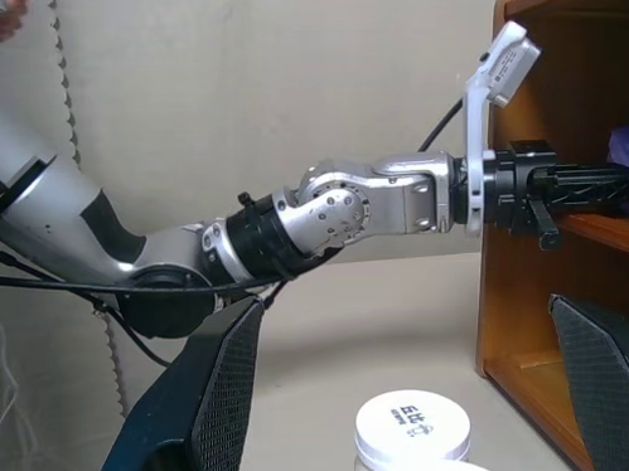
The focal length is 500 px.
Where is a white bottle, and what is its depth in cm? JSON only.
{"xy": [409, 428], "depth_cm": 23.0}
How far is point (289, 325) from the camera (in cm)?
53.4
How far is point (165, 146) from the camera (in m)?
0.884
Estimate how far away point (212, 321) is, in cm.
9.3
